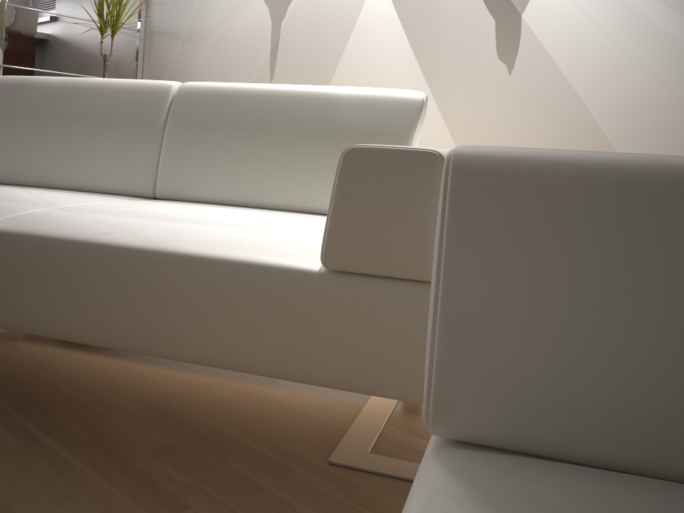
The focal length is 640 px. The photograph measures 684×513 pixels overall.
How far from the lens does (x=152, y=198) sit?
1.85 m

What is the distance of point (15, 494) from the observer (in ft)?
3.51

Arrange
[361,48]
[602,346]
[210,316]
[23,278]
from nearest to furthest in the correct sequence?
[602,346] → [210,316] → [23,278] → [361,48]

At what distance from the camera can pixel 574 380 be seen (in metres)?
0.43

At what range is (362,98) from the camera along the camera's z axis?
5.45ft

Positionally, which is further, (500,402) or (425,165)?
(425,165)

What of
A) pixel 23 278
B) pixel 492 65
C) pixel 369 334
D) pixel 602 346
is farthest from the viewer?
pixel 492 65

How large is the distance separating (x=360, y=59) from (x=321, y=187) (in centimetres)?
106

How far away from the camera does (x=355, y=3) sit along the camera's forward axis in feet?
8.19

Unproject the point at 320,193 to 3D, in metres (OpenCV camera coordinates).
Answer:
(-0.06, -0.16, 1.66)

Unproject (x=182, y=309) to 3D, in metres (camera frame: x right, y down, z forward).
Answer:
(-0.27, 0.09, 1.12)

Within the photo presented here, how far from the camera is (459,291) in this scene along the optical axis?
0.45 meters

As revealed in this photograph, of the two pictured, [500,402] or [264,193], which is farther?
[264,193]

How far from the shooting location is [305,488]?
1152mm

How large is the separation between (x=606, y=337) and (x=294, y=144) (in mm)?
1336

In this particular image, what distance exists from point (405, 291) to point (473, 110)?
136cm

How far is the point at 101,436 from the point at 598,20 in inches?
68.2

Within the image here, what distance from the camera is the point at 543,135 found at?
6.72ft

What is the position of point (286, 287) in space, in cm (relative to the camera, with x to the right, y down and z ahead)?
(-9, 5, 106)

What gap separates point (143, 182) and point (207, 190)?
203 mm

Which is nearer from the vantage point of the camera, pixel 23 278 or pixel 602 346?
pixel 602 346

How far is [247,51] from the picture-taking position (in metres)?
2.95

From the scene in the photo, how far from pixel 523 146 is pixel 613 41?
0.42 m
